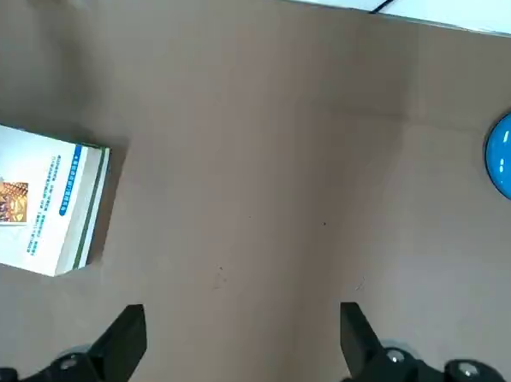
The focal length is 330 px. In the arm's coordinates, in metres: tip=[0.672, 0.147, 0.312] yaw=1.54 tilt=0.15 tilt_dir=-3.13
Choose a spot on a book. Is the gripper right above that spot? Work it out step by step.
Book: at (46, 181)
Where the gripper would land: (260, 237)
Gap right in the picture ≈ -0.266 m
Gap up in the picture ≈ 0.077 m
Picture right, in the arm's axes = (cos(yaw), sin(yaw)) = (cos(1.54), sin(1.54)) = (0.031, 1.000)
Picture up, in the arm's axes = (-sin(yaw), cos(yaw)) = (-1.000, 0.031)
Move = gap right · picture right + gap up · picture up = -0.266 · (0.031, 1.000) + 0.077 · (-1.000, 0.031) = (-0.085, -0.264) m
Goal = tip + move = (0.672, 0.147) + (-0.085, -0.264) = (0.587, -0.117) m
Distance to move = √((-0.085)² + (-0.264)²) = 0.277 m
Lined up (within 0.02 m)? 0.277 ≥ 0.02, so no
